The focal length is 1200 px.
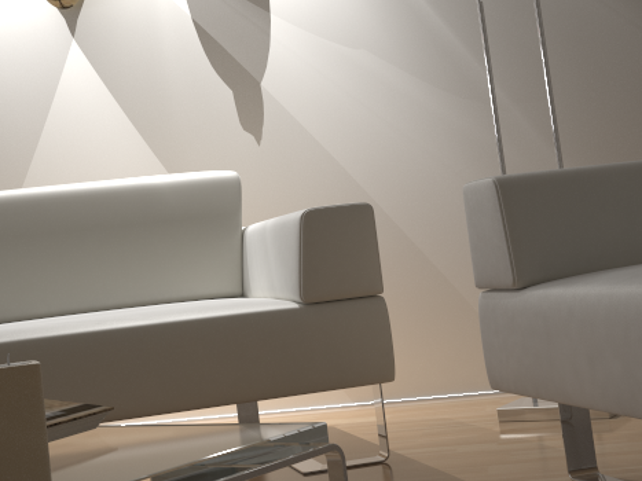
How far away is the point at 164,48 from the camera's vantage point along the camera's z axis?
154 inches

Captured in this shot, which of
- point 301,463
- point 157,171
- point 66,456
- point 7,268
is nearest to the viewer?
point 66,456

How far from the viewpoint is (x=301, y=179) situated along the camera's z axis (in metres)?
3.84

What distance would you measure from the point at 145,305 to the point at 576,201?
1.32m

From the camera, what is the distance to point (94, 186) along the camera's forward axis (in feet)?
10.4

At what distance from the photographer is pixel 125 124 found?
3945 mm

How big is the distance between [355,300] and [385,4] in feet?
4.80

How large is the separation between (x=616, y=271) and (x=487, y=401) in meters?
1.65

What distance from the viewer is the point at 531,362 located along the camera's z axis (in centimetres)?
209

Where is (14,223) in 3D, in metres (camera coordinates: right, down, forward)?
(-0.79, -0.04, 3.07)

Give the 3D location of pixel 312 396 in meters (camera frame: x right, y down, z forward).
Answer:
(-0.03, 0.48, 3.84)

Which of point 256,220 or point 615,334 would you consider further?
point 256,220

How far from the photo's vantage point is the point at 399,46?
3780mm

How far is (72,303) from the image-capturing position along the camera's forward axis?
305 cm

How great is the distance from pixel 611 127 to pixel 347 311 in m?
1.43

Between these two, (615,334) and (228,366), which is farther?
(228,366)

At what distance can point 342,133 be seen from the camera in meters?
3.81

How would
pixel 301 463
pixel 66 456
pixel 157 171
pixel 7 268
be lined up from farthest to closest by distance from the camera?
pixel 157 171
pixel 7 268
pixel 301 463
pixel 66 456

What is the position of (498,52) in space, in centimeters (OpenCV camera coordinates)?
(55, -58, 373)

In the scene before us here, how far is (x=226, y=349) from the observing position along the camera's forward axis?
8.30 ft

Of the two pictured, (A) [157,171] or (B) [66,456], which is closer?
(B) [66,456]

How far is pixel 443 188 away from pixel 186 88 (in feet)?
2.95

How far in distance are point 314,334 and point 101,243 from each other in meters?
0.78
